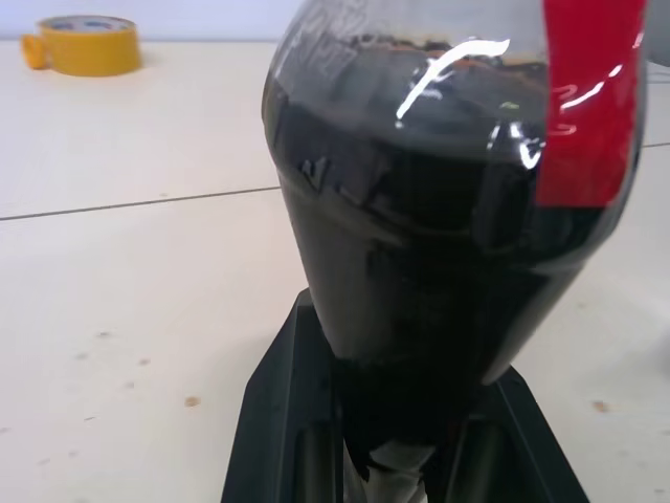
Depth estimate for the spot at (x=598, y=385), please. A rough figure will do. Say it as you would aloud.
One hundred sixty-four millimetres
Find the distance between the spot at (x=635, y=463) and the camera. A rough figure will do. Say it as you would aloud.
One hundred forty millimetres
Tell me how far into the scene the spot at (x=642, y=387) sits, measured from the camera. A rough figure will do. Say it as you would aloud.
One hundred sixty-five millimetres
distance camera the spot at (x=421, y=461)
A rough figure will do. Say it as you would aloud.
Sixty-eight millimetres
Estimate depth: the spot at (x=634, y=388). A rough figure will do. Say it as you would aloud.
One hundred sixty-four millimetres
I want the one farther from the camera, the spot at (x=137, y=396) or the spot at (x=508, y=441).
The spot at (x=137, y=396)
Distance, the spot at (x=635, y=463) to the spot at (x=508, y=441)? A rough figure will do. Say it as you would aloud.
One hundred eighteen millimetres
